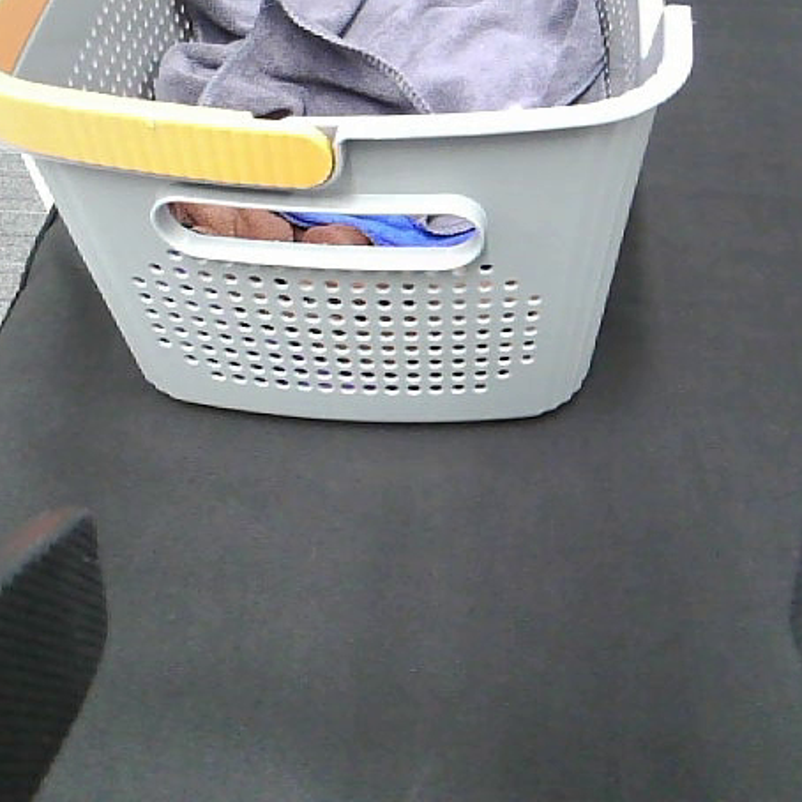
Q1. my fingertips and the bright blue cloth at 391,228, less than 200 mm apart?
A1. no

Q2. Which way must you shift to be aligned with the grey perforated plastic basket at 364,334: left or right?
A2. left

Q3. The distance from the gripper fingertips to the crumpled grey-lavender microfibre towel at 417,34 is what in mm? Number only.
A3. 444

